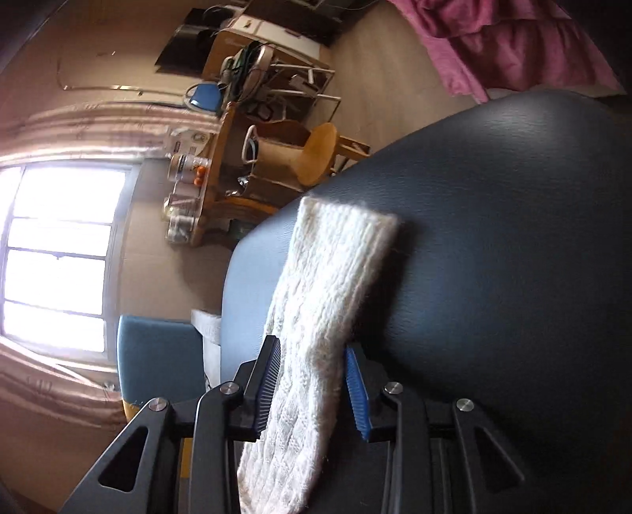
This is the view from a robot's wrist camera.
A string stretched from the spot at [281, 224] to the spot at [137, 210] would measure 1254 mm.
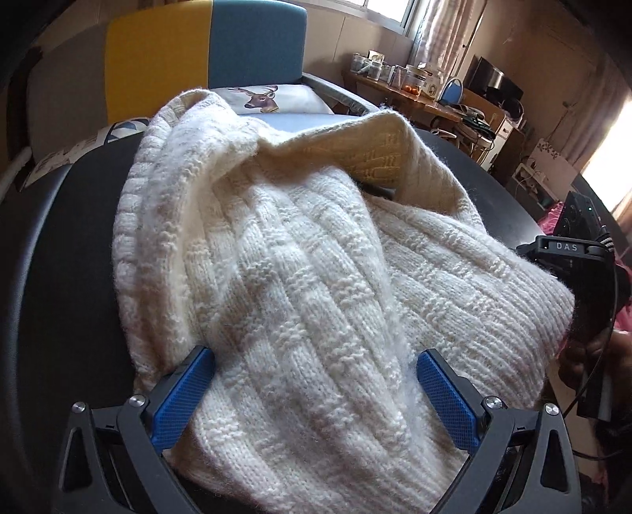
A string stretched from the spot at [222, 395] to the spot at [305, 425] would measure 41 mm.
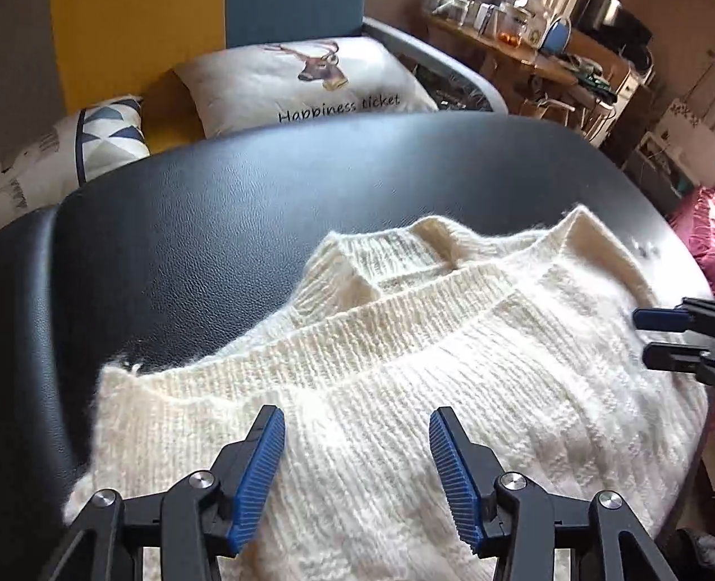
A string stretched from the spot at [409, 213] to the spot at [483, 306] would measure 117 mm.
